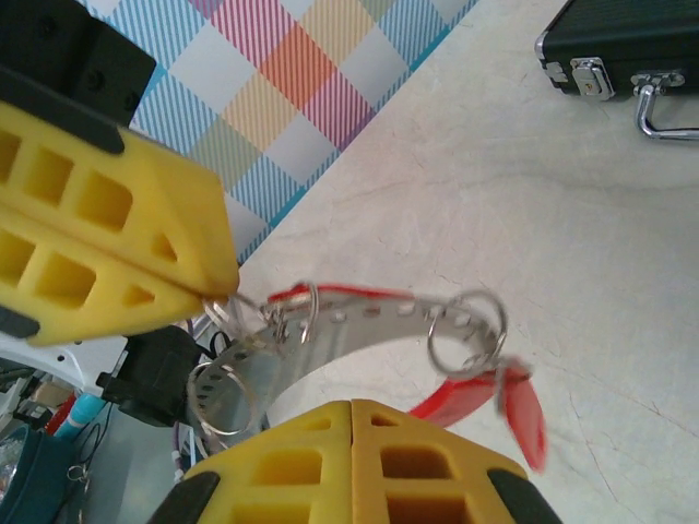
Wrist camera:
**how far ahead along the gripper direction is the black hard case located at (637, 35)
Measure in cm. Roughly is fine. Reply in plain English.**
27 centimeters forward.

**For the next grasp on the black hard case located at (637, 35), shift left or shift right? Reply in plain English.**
Right, no doubt.

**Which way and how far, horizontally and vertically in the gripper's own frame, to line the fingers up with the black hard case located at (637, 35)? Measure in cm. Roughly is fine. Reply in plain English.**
It's 20 centimeters right and 8 centimeters up in the gripper's frame.

